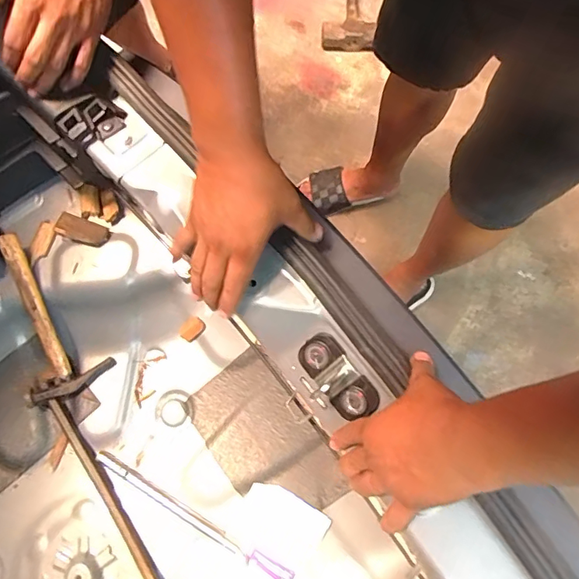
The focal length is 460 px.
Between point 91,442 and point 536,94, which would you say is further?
point 91,442

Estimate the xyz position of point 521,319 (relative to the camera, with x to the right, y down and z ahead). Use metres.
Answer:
(0.553, 0.072, 1.138)

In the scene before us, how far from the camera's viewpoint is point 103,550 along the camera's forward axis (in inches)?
23.68

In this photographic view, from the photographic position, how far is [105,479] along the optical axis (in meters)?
0.63

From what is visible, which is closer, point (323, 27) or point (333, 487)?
point (333, 487)

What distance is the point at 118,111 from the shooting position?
0.55 metres

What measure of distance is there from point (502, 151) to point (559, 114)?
0.249 feet

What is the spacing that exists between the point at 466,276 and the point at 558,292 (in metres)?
0.22

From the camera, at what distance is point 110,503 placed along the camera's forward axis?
622 mm

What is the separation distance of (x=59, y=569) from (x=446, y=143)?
1.18m

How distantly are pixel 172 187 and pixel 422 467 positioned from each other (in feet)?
1.28

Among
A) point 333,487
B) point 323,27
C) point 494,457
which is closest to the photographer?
point 494,457

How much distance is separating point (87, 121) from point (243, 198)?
25.3cm

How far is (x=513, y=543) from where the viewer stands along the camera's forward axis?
430mm

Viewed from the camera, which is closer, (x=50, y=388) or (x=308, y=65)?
(x=50, y=388)

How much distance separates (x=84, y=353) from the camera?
0.66m

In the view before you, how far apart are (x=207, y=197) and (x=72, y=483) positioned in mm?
465

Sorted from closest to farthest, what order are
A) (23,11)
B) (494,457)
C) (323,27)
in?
(494,457) < (23,11) < (323,27)

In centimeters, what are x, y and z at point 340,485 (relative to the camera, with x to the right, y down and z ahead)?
(6.6, 25.8, 61.5)

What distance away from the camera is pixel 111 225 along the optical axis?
0.65 m

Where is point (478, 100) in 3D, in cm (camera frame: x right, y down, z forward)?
(46.4, -46.6, 116.9)

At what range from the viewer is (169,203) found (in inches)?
20.97

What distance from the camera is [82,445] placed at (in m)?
0.65
